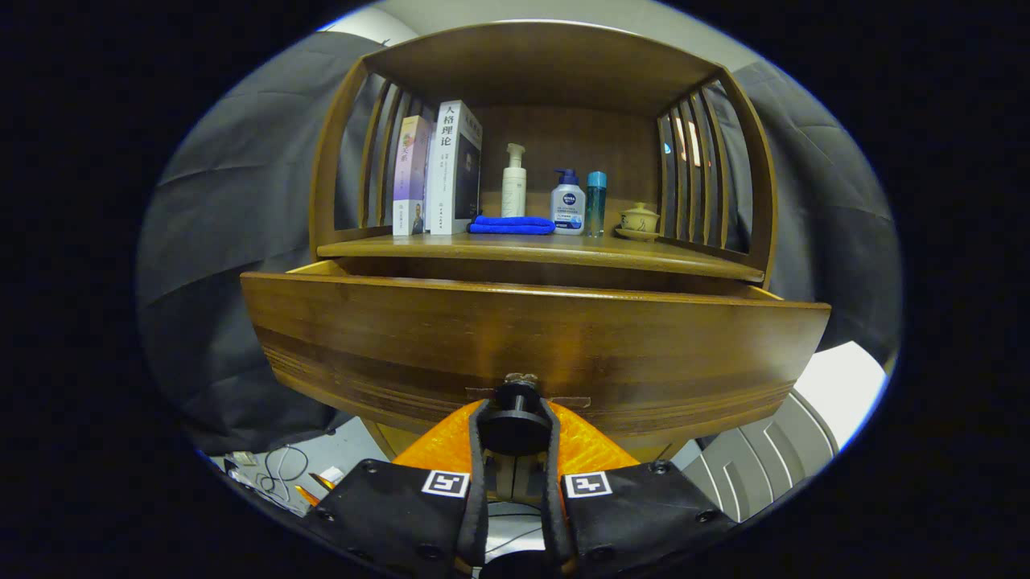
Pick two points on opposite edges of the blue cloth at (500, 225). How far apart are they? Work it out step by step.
Real size ≈ 13.3 cm
Opposite edges: (469, 225), (555, 226)
Apparent size = √((555 − 469)² + (226 − 225)²) = 86 px
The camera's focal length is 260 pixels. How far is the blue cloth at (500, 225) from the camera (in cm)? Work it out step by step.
Distance = focal length × real size / apparent size = 260 × 13.3 / 86 = 40.2 cm
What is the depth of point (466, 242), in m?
0.262
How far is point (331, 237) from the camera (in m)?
0.266
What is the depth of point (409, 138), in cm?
30.3
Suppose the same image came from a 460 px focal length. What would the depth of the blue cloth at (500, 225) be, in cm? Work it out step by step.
Distance = focal length × real size / apparent size = 460 × 13.3 / 86 = 71.1 cm
